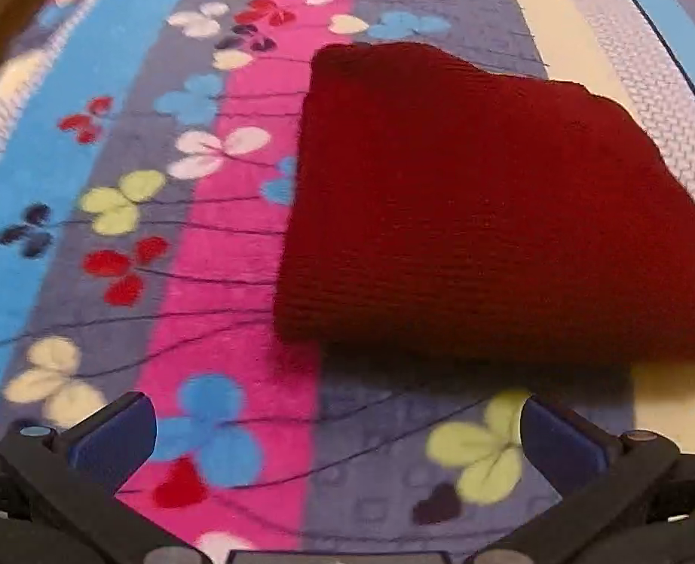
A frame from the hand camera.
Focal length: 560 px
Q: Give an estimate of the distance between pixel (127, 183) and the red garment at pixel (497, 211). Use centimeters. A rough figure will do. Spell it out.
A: Twenty-eight centimetres.
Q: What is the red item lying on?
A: A striped, flowered blanket
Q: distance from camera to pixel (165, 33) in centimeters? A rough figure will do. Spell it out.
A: Fifty-four centimetres.
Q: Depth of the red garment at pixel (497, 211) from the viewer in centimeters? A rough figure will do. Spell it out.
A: Thirty-one centimetres.
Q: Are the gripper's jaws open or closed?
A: Open
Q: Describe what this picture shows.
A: A folded dark red knitted cloth lies on a colourful striped blanket with a flower pattern, with the two jaws of a gripper in front of it.
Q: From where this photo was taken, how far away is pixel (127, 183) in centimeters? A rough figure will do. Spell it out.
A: Forty-two centimetres.
